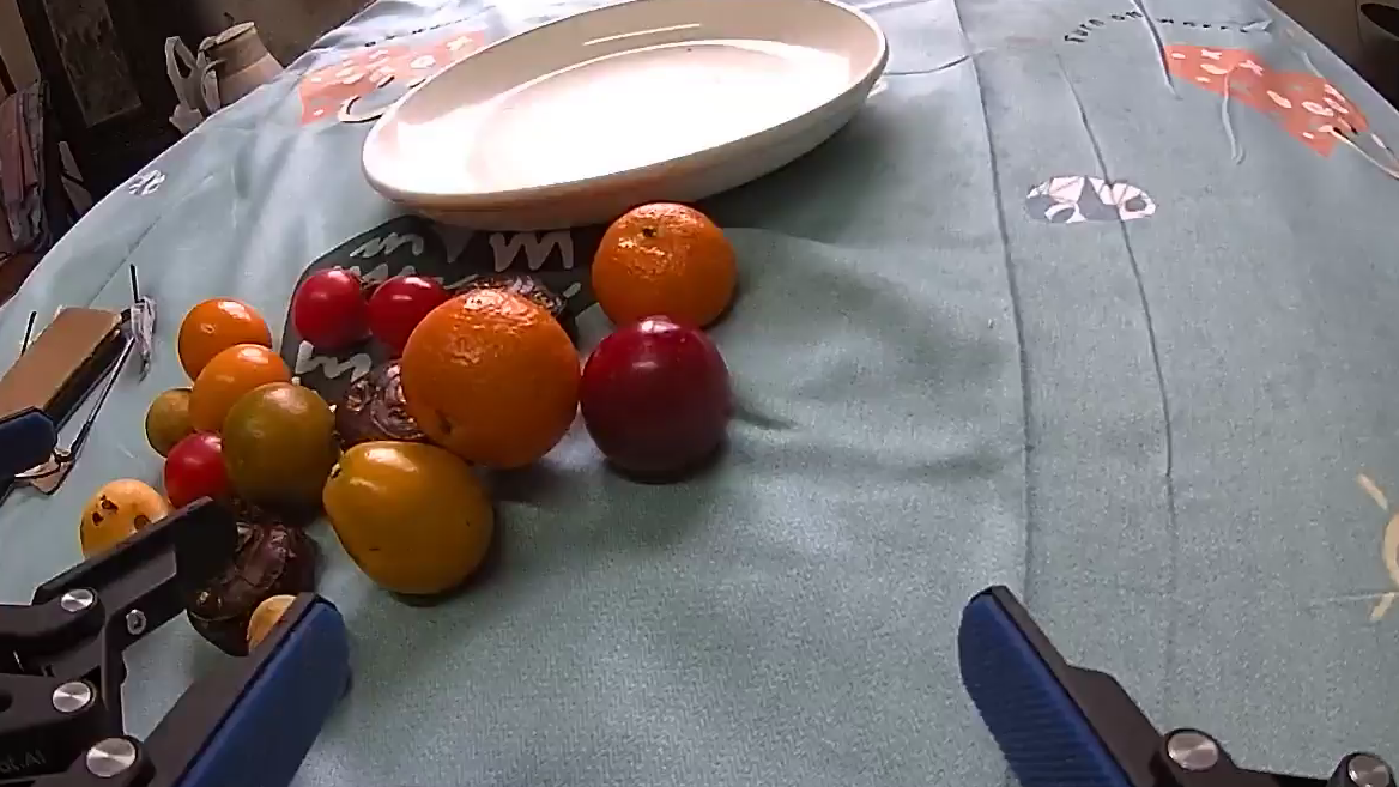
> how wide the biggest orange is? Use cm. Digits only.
4.4
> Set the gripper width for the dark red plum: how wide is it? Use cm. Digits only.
3.8
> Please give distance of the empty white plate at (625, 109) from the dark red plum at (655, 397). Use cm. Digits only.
22.8
